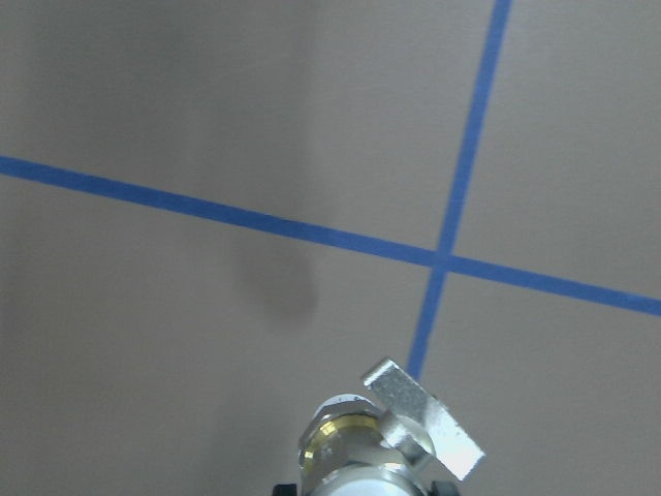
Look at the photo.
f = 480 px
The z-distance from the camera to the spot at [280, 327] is 28.4 cm.
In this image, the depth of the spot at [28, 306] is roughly 27.2 cm.
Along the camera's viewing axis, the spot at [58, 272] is 27.1 cm out.
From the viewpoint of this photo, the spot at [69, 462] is 28.2 cm away.
